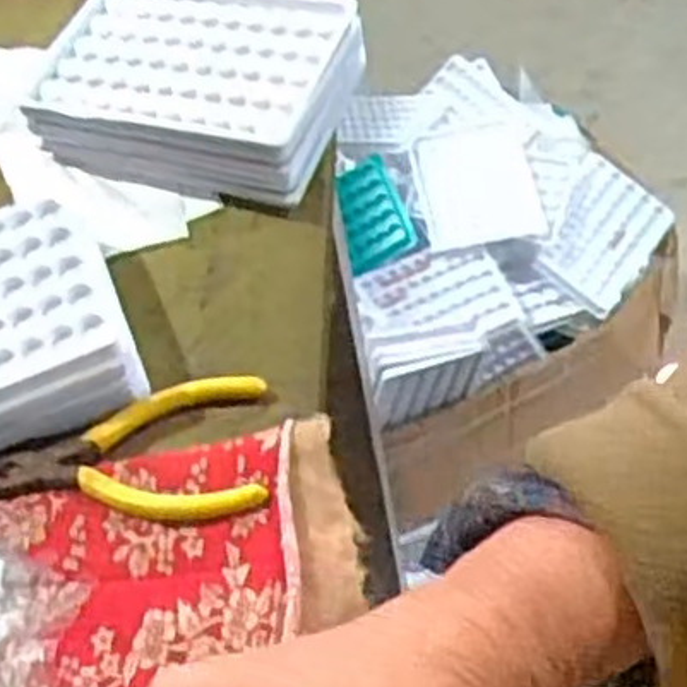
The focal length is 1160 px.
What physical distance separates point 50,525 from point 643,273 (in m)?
0.66

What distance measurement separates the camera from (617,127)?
1.49 metres

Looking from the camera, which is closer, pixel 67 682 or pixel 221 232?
pixel 67 682

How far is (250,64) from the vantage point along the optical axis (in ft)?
1.64

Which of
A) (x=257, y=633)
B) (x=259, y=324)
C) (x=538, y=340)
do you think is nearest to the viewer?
(x=257, y=633)

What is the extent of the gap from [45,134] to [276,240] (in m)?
0.11

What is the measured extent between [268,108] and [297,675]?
28.3 cm

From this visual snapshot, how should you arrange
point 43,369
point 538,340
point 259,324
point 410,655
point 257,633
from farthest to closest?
1. point 538,340
2. point 259,324
3. point 43,369
4. point 257,633
5. point 410,655

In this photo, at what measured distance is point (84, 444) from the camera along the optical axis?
43.2 cm

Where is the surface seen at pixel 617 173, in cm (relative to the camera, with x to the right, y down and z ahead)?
(23.2, -14.3, 97.8)

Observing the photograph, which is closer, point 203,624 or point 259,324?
point 203,624

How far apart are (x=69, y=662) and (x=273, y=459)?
0.10 meters

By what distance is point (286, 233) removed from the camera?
49.4cm

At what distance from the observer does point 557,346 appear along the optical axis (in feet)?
3.08

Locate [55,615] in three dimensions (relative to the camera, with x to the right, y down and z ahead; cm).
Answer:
(-9.7, 9.2, 39.1)

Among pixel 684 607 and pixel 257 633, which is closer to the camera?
pixel 684 607

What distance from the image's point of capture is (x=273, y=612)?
14.94 inches

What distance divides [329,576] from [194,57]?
0.803 feet

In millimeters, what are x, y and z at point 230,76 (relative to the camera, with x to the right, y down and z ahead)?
(-48, -113, 498)

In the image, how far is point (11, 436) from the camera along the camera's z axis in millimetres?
432

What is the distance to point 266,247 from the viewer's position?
0.49m

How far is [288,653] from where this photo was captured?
26.6 cm

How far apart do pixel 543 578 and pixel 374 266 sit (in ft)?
2.23
